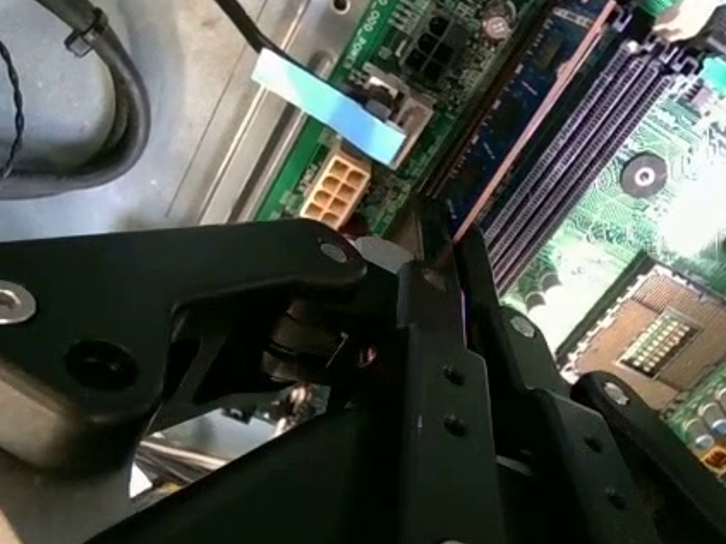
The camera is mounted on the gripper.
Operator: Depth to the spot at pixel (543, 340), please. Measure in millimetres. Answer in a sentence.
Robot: The spot at pixel (543, 340) is at a depth of 120 mm.
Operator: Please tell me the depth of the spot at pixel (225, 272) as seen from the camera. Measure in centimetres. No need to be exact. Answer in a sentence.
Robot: Measured from the camera, the spot at pixel (225, 272) is 9 cm away.
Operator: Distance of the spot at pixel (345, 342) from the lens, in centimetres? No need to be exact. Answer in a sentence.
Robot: From the lens, the spot at pixel (345, 342) is about 11 cm away.
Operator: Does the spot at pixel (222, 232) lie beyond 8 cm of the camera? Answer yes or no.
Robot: yes
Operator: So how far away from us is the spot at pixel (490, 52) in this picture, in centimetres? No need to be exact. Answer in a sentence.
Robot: The spot at pixel (490, 52) is at a depth of 15 cm.
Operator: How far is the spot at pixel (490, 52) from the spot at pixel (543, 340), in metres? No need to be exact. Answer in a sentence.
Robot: As the crow flies, the spot at pixel (490, 52) to the spot at pixel (543, 340) is 0.07 m.
